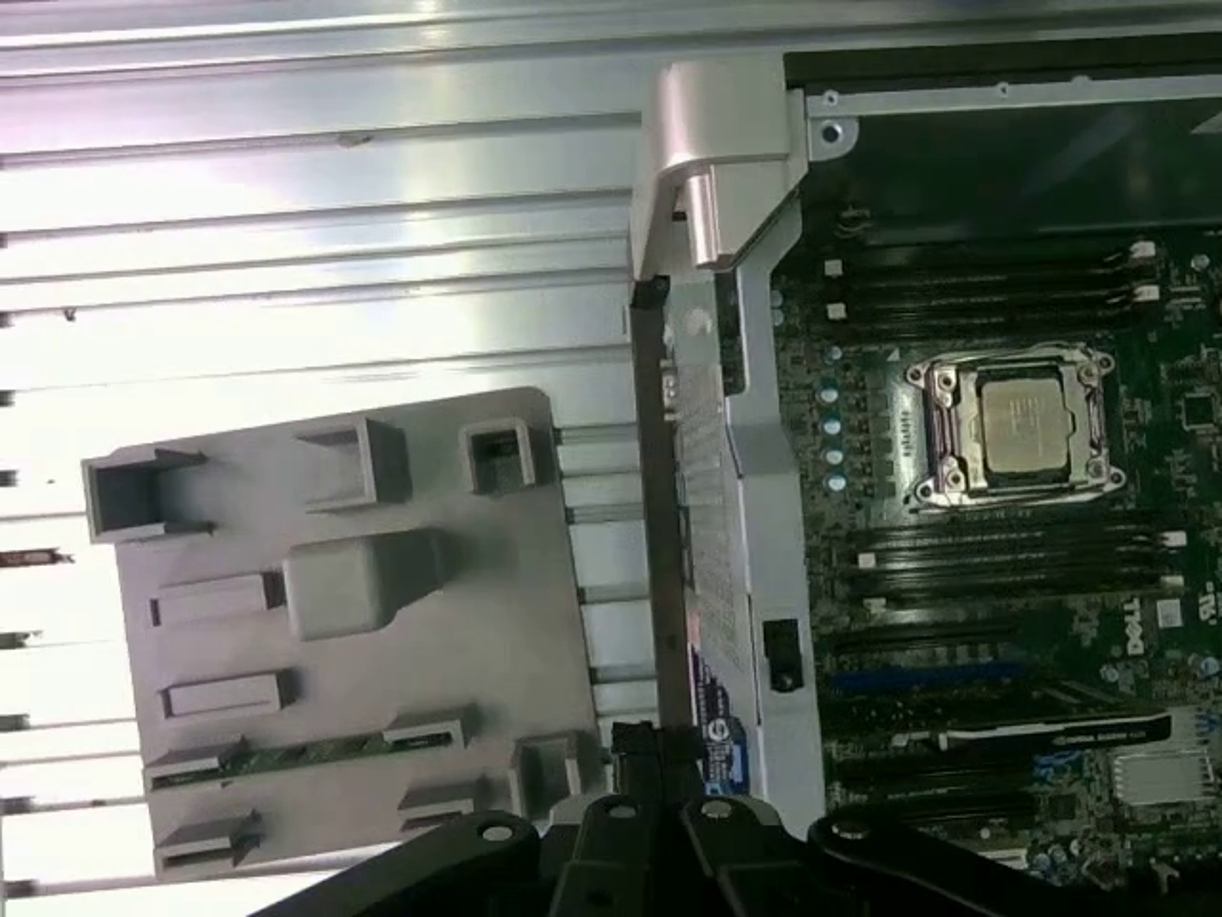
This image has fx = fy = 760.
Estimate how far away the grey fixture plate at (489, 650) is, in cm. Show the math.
Real size: about 21.4 cm
Edge pixels: (132, 667), (575, 596)
Size in the image = sqrt((575 - 132)^2 + (667 - 596)^2) = 449 px
Depth = focal length * real size / size in the image = 760 * 21.4 / 449 = 36.2 cm
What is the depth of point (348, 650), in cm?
36.0
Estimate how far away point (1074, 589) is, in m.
0.357
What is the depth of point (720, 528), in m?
0.245
